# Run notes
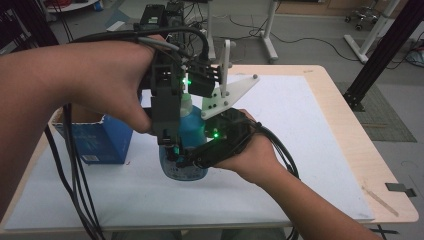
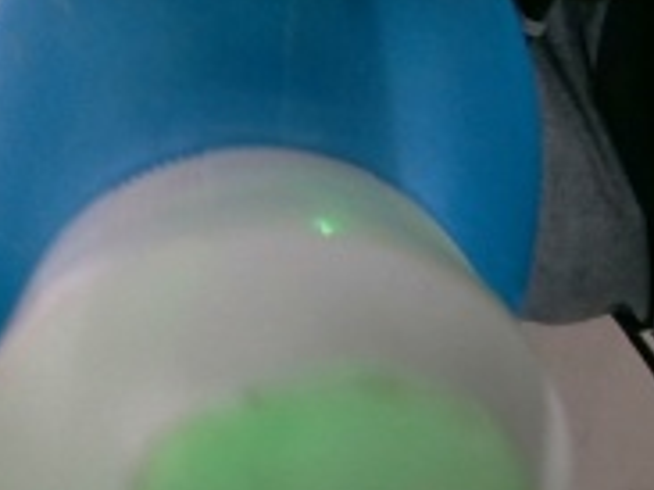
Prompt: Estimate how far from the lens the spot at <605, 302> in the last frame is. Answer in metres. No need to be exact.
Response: 0.45

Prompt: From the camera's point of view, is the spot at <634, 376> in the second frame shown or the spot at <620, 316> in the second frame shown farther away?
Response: spot at <634, 376> in the second frame shown

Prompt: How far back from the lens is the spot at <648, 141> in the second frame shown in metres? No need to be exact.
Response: 0.39

